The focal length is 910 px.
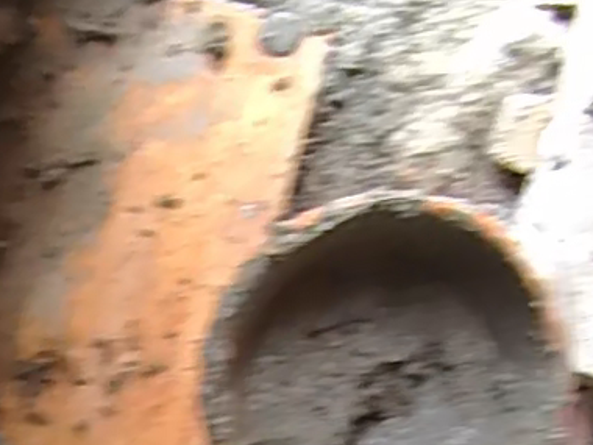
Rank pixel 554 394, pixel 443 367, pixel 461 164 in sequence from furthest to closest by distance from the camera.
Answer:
1. pixel 461 164
2. pixel 443 367
3. pixel 554 394

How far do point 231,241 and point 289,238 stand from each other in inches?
5.45

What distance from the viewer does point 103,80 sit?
0.77 meters

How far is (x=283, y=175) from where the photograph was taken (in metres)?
0.74

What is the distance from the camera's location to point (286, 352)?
2.193 feet

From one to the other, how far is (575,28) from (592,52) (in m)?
0.04

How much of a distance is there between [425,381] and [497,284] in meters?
0.10

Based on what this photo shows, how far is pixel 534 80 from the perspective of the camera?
0.80 m

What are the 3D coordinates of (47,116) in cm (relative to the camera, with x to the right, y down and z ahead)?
(-20.3, -8.6, 76.9)

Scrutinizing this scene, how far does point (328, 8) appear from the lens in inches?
32.54

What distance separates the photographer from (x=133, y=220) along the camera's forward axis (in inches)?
29.59

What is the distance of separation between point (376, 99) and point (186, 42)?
0.17 metres

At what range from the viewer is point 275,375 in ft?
2.19

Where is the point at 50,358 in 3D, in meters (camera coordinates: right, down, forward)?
(-0.196, 0.109, 0.735)

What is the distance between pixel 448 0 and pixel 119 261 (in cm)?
36.9

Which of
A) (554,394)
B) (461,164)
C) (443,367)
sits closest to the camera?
(554,394)

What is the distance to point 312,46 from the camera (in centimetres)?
75.2

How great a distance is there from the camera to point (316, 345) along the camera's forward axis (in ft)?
2.21

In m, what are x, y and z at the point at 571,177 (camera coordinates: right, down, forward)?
(0.217, -0.036, 0.710)

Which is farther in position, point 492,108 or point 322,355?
point 492,108

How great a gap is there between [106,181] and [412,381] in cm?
29.7

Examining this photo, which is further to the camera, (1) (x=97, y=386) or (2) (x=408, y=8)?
(2) (x=408, y=8)

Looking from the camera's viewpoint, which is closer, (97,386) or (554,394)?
(554,394)
